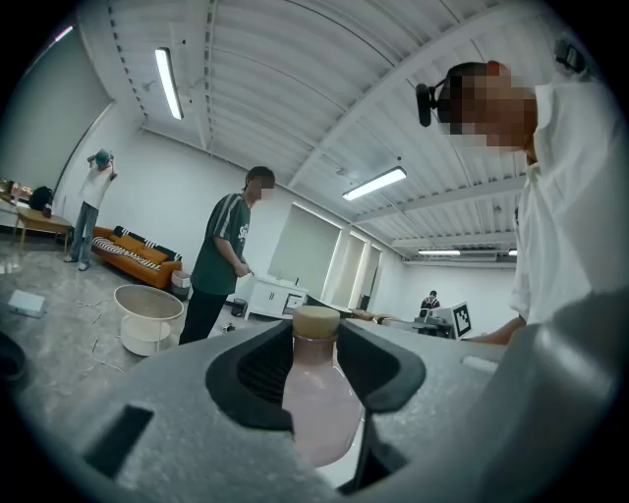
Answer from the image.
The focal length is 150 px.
Ranking the spot at [381, 235] and the spot at [197, 248] by distance from the camera, which comes out farther? -> The spot at [381, 235]
Ranking the spot at [357, 201] and the spot at [398, 277] by distance from the camera, which comes out farther? -> The spot at [398, 277]
Ranking the spot at [410, 285] and the spot at [246, 174] by distance from the camera, which comes out farther? -> The spot at [410, 285]
depth of the spot at [411, 199] -> 2.38 m
What's the spatial distance between the spot at [381, 235] and the spot at [410, 285]? -> 2.08 m
